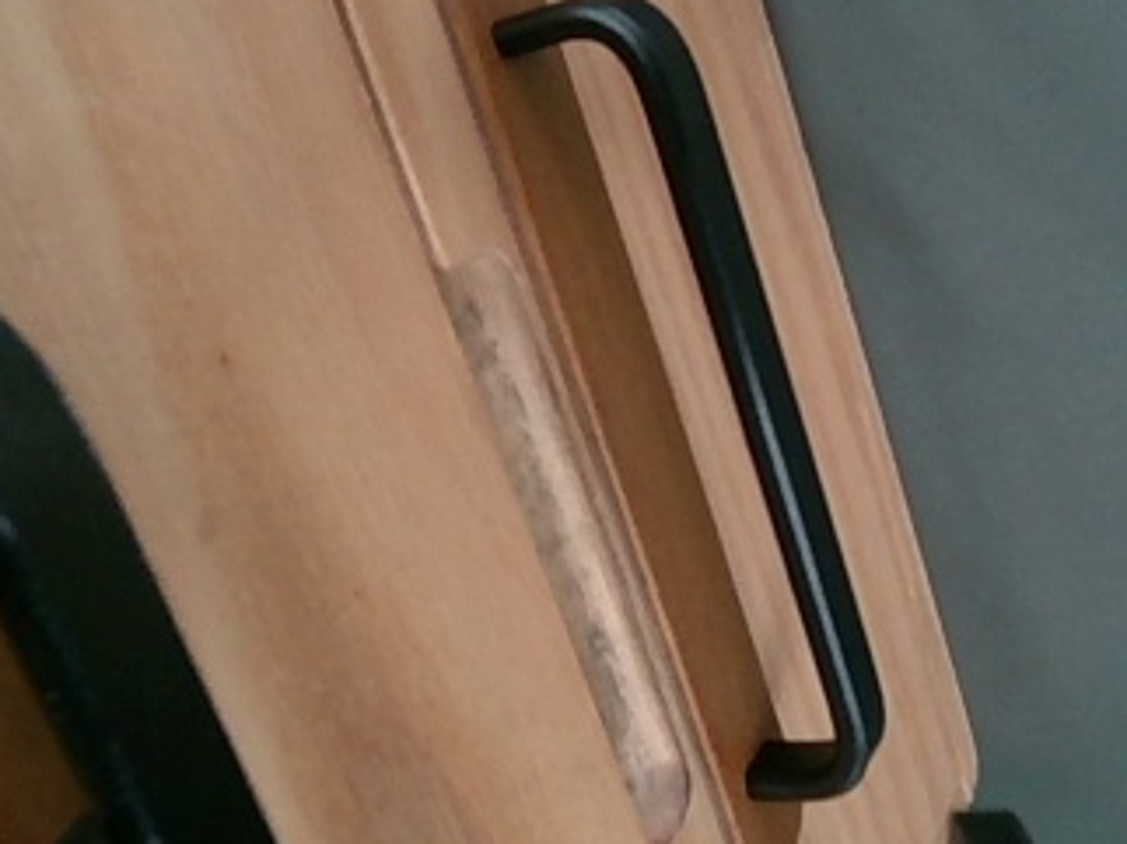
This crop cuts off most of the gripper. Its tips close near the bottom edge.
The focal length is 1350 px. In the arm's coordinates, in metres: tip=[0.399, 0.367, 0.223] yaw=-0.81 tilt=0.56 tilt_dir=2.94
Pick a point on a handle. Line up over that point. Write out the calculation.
Handle: at (796, 772)
Spot straight below the gripper: (1008, 220)
Offset right in the image ≈ -0.008 m
Offset up in the image ≈ -0.084 m
Image right, in the arm's axes = (cos(yaw), sin(yaw)) = (cos(-0.81), sin(-0.81)) = (0.689, -0.724)
Image up, in the arm's axes = (-sin(yaw), cos(yaw)) = (0.724, 0.689)
Move = offset right × image right + offset up × image up = -0.008 × (0.689, -0.724) + (-0.084) × (0.724, 0.689) = (-0.066, -0.052) m
New position = tip + move = (0.399, 0.367) + (-0.066, -0.052) = (0.333, 0.315) m
Distance to move = √((-0.066)² + (-0.052)²) = 0.084 m
Lined up before moving (within 0.02 m)? 0.084 ≥ 0.02, so no
